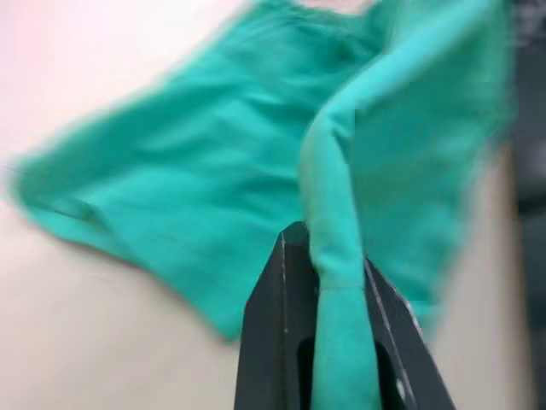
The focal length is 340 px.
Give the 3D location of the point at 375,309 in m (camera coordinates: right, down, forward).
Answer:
(0.019, 0.019, 0.062)

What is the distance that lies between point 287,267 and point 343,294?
0.012 meters

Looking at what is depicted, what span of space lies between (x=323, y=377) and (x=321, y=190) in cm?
3.5

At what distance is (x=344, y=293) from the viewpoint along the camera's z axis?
62mm

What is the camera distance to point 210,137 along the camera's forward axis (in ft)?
0.810

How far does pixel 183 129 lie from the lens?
0.243 metres

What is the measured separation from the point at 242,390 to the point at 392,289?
0.033 metres

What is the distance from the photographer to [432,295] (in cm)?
20.5

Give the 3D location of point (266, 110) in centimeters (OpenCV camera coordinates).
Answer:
(-0.5, -7.6, 27.2)

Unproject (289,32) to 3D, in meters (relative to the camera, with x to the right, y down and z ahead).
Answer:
(0.017, -0.174, 0.338)

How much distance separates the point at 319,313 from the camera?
6.1 cm

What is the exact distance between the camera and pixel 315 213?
2.70 inches

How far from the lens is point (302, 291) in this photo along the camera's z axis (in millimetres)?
64

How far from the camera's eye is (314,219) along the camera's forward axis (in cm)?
6.8

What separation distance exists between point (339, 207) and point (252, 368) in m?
0.034

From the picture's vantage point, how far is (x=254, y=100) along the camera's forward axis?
0.272 meters
